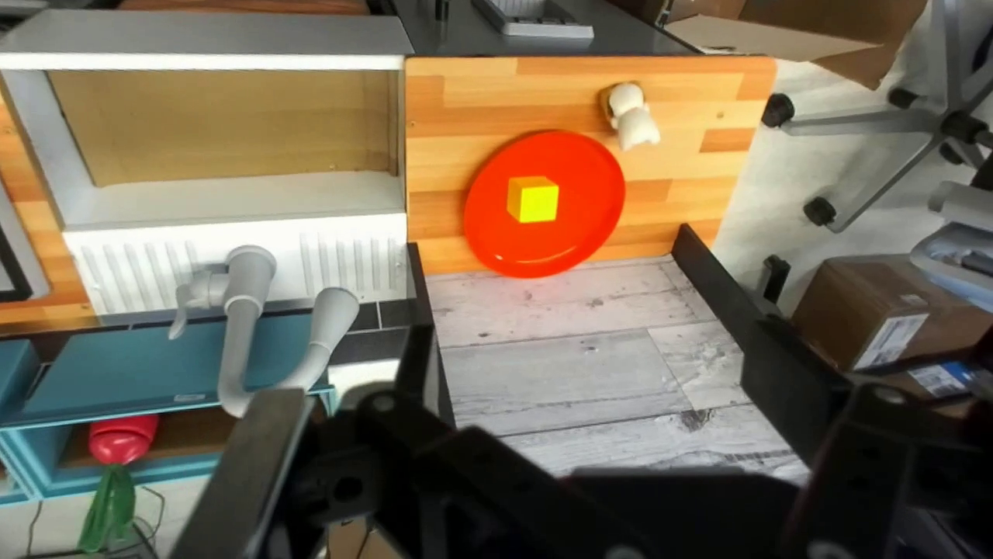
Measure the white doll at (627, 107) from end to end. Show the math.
Real span ≈ 6.6 cm
Edges: (618, 84), (641, 143)
Span in the image = √((641 - 618)² + (143 - 84)²) = 63 px
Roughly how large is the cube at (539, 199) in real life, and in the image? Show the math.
Real span ≈ 5.5 cm
Edges: (507, 199), (557, 199)
Span in the image = 557 - 507 = 50 px
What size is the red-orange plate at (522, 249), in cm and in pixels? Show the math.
Real span ≈ 19.1 cm
Edges: (468, 242), (619, 166)
Span in the image = √((619 - 468)² + (242 - 166)²) = 169 px
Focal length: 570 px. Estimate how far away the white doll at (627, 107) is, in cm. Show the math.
Depth = focal length · real span / span in the image = 570 · 6.6 / 63 = 59.7 cm
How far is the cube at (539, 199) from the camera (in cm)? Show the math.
Depth = focal length · real span / span in the image = 570 · 5.5 / 50 = 62.7 cm
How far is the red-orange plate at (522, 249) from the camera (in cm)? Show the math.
Depth = focal length · real span / span in the image = 570 · 19.1 / 169 = 64.4 cm
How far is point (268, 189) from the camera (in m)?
0.64
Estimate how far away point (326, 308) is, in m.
0.51
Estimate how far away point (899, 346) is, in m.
1.45
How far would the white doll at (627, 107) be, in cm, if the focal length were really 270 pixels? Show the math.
Depth = focal length · real span / span in the image = 270 · 6.6 / 63 = 28.3 cm
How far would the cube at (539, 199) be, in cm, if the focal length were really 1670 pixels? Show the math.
Depth = focal length · real span / span in the image = 1670 · 5.5 / 50 = 183.7 cm
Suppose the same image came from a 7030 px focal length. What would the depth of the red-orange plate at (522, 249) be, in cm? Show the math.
Depth = focal length · real span / span in the image = 7030 · 19.1 / 169 = 794.5 cm
